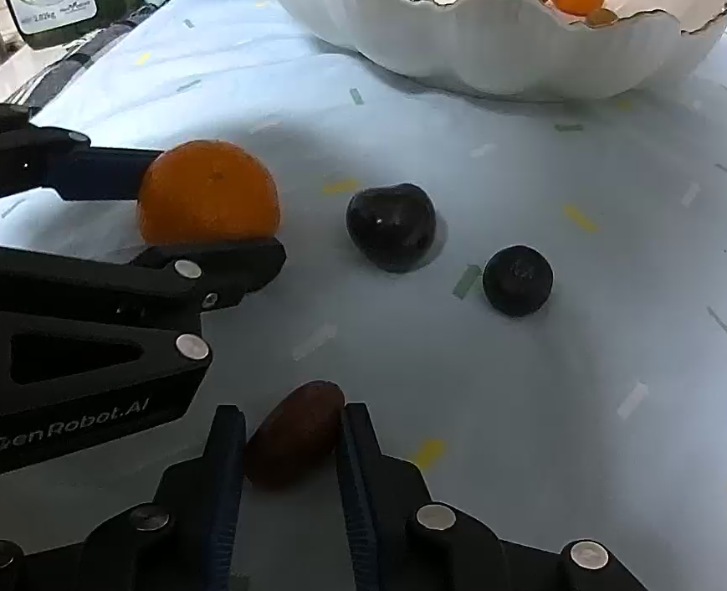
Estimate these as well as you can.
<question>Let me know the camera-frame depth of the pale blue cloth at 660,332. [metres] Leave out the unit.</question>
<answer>0.146</answer>
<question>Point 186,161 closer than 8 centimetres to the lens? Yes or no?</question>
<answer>No.</answer>
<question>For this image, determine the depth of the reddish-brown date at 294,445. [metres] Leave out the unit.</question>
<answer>0.112</answer>
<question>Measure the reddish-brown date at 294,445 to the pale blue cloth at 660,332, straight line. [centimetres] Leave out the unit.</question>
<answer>11.8</answer>
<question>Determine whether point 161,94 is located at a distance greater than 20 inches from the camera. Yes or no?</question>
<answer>No.</answer>
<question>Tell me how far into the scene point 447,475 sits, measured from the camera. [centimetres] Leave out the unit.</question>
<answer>12.2</answer>
